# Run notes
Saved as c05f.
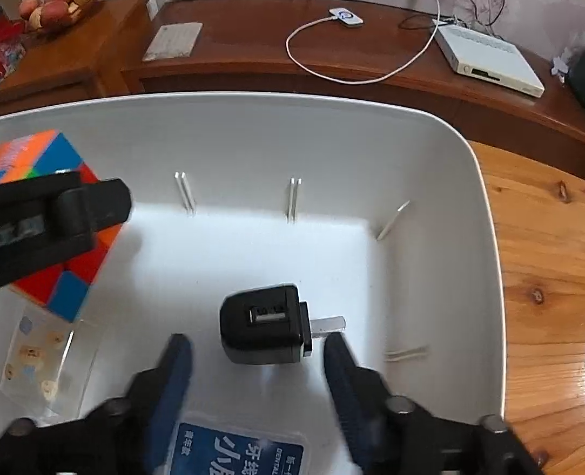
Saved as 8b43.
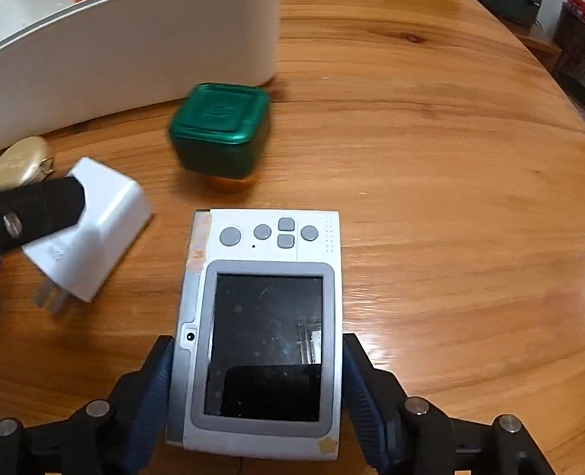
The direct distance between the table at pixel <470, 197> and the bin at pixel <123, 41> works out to 19.5 cm.
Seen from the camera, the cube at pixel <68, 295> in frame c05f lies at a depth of 9.7 cm.
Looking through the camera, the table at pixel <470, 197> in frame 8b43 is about 15.5 cm away.
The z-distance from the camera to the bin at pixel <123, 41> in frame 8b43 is 13.4 cm.
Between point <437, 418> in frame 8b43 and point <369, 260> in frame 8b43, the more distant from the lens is point <369, 260> in frame 8b43.
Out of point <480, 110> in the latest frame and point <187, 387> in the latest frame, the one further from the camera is point <480, 110> in the latest frame.
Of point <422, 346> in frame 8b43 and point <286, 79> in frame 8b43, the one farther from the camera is point <286, 79> in frame 8b43.
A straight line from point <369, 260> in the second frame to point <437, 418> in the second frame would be 7.9 cm long.
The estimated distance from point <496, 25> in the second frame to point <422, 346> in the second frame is 37.4 cm.
